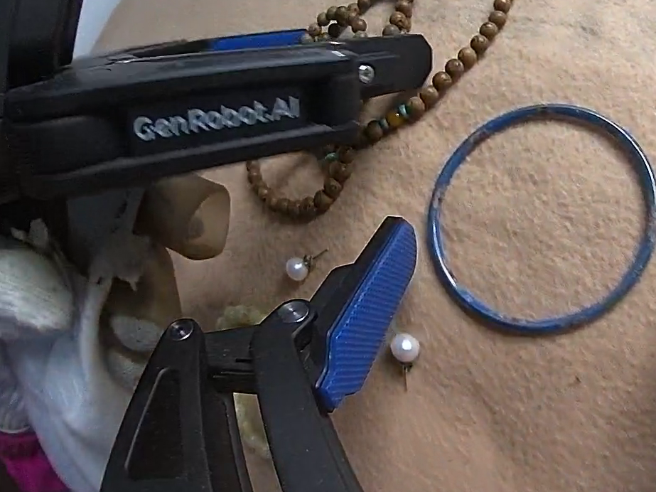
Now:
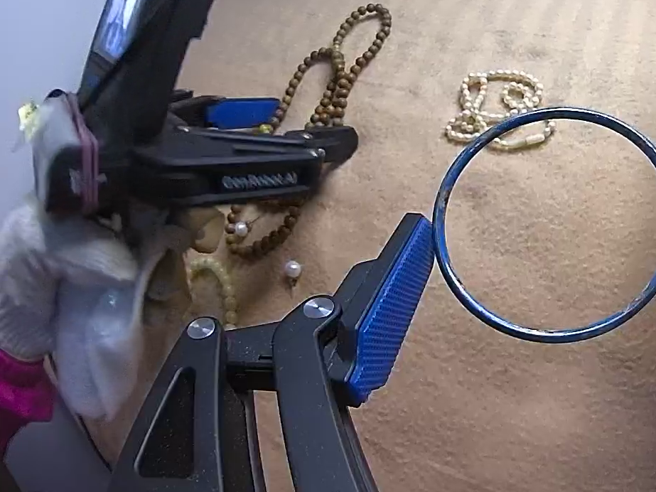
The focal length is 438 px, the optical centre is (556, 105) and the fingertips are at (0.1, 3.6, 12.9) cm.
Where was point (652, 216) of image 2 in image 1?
out of view
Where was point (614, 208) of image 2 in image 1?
out of view
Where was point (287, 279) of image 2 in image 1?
[395, 360]
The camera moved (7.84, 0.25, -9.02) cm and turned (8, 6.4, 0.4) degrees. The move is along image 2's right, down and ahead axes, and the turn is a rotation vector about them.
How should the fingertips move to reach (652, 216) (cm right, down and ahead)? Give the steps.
Same point in image 1: out of view, so can't triangulate
Depth by eye ≈ 19.3 cm
Right of the camera ≈ 4.4 cm
Down from the camera ≈ 5.1 cm
From the fingertips = (right, down, depth) - fingertips = (4.4, 5.1, 19.3) - (0.1, 3.6, 12.9) = (4.3, 1.5, 6.4) cm
Between the fingers? no
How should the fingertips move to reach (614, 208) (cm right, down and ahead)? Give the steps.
Same point in image 1: out of view, so can't triangulate
Depth by eye ≈ 19.7 cm
Right of the camera ≈ 2.7 cm
Down from the camera ≈ 4.8 cm
From the fingertips = (right, down, depth) - fingertips = (2.7, 4.8, 19.7) - (0.1, 3.6, 12.9) = (2.6, 1.2, 6.8) cm
Between the fingers? no
